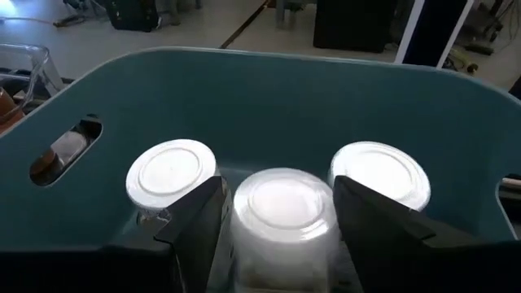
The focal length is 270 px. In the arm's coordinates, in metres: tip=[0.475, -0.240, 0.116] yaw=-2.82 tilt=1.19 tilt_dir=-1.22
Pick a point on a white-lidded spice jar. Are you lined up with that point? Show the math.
White-lidded spice jar: pixel (284, 204)
Spot straight below the gripper: (284, 196)
Offset right in the picture ≈ 0.000 m
Offset up in the picture ≈ -0.004 m
Picture right, in the arm's axes = (cos(yaw), sin(yaw)) = (cos(-2.82), sin(-2.82)) = (-0.949, -0.316)
Picture up, in the arm's axes = (-sin(yaw), cos(yaw)) = (0.316, -0.949)
Move = offset right · picture right + offset up · picture up = 0.000 · (-0.949, -0.316) + (-0.004) · (0.316, -0.949) = (-0.001, 0.004) m
Goal = tip + move = (0.475, -0.240) + (-0.001, 0.004) = (0.474, -0.236) m
Length of the move = √((-0.001)² + 0.004²) = 0.004 m
Lined up (within 0.02 m)? 0.004 < 0.02, so yes
